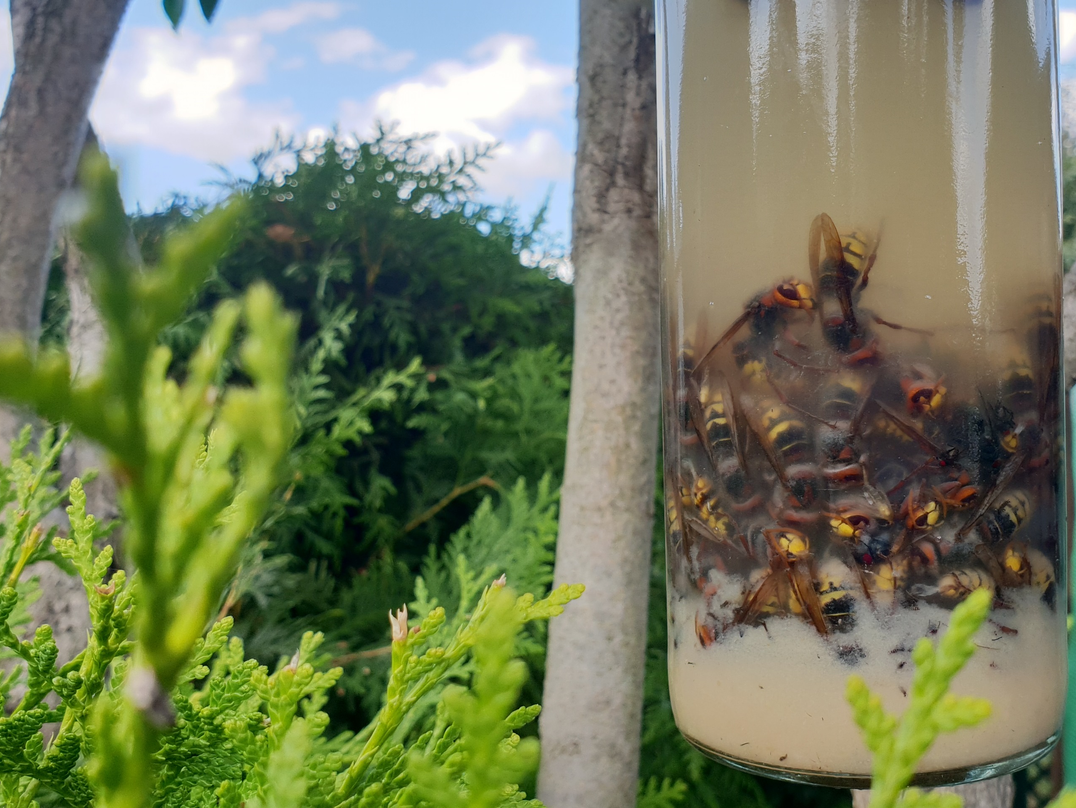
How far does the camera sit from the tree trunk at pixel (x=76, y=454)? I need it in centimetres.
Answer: The depth is 46.9 cm.
